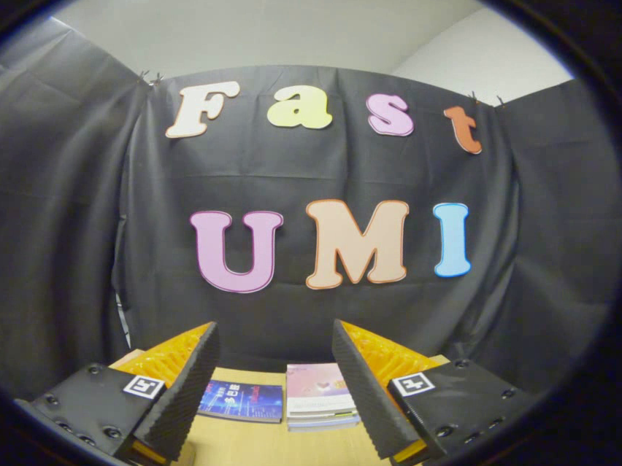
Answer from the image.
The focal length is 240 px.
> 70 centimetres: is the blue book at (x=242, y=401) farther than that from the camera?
No.
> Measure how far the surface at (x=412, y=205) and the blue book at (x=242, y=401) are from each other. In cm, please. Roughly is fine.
86
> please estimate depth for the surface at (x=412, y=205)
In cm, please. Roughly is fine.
80
